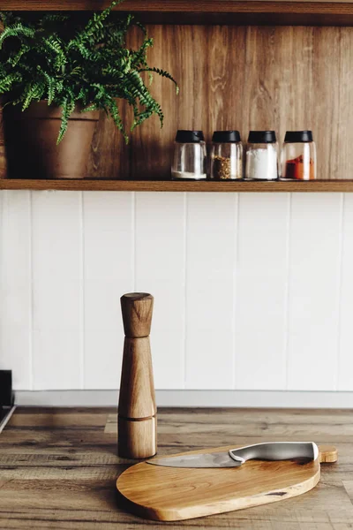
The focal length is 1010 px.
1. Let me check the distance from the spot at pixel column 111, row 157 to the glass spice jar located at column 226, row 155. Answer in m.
0.24
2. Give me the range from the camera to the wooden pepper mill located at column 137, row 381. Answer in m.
1.75
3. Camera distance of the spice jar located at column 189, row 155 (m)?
1.88
